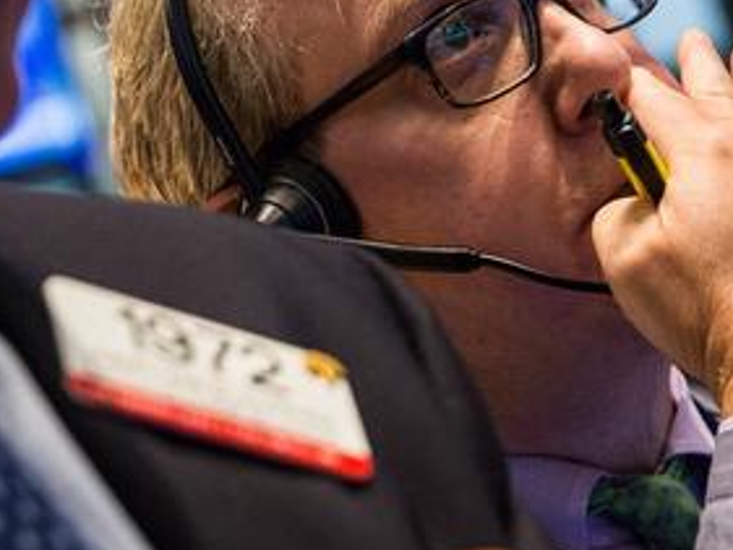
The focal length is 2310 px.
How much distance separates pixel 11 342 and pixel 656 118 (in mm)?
880

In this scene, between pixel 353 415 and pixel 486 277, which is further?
pixel 486 277

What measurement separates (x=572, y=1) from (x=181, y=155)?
369 millimetres

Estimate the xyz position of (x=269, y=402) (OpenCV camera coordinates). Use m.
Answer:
(-0.05, 0.06, 1.08)

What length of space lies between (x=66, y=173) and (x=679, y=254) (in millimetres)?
3751

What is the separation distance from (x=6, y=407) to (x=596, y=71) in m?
0.99

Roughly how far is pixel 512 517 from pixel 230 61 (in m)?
0.89

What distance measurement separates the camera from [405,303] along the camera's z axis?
1.21m

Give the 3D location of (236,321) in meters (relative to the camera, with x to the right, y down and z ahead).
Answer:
(-0.06, 0.02, 1.14)

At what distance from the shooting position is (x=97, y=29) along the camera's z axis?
2294 mm

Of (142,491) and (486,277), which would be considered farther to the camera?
(486,277)

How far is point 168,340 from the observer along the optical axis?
3.60 ft

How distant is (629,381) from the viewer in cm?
188

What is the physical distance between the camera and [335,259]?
1219 mm

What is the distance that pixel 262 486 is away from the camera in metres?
1.04

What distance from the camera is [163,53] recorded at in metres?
2.01

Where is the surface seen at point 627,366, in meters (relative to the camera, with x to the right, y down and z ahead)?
(0.21, 0.07, 1.88)

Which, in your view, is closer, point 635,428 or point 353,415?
point 353,415

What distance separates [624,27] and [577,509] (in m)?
0.42

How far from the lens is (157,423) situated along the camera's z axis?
104 centimetres

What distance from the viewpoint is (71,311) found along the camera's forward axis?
3.53 ft
